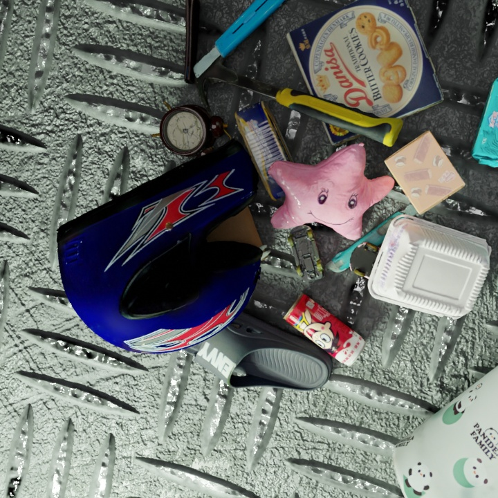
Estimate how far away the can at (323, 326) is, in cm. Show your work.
Edge pixels: (291, 305), (359, 356)
Actual size ≈ 13.6 cm
Apparent size = √((359 - 291)² + (356 - 305)²) = 85 px
Focal length ≈ 630 px
Distance from the camera = focal length · actual size / apparent size = 630 · 13.6 / 85 = 100.8 cm
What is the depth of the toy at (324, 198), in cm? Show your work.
Edge pixels: (274, 180), (394, 180)
Actual size ≈ 17.6 cm
Apparent size = 394 - 274 = 120 px
Distance from the camera = focal length · actual size / apparent size = 630 · 17.6 / 120 = 92.4 cm
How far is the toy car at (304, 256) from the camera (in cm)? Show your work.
Edge pixels: (297, 226), (314, 281)
Actual size ≈ 9.1 cm
Apparent size = √((314 - 297)² + (281 - 226)²) = 58 px
Distance from the camera = focal length · actual size / apparent size = 630 · 9.1 / 58 = 98.8 cm
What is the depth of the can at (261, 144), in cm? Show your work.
Edge pixels: (243, 108), (284, 197)
Actual size ≈ 15.0 cm
Apparent size = √((284 - 243)² + (197 - 108)²) = 98 px
Distance from the camera = focal length · actual size / apparent size = 630 · 15.0 / 98 = 96.4 cm
